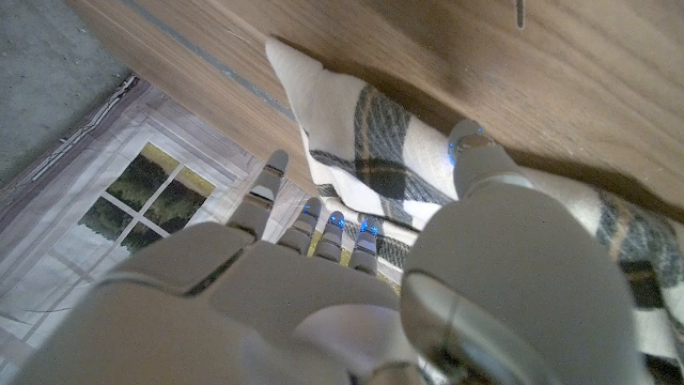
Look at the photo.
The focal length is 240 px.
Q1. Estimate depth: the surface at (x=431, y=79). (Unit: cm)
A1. 14.7 centimetres.

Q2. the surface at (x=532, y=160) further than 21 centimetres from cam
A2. Nope.

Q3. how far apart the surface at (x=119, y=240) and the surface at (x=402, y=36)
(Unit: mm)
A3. 589 millimetres.

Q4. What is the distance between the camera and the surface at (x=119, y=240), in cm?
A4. 45.7 centimetres.

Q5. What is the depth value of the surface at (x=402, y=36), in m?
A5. 0.136 metres.

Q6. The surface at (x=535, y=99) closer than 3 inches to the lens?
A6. Nope.

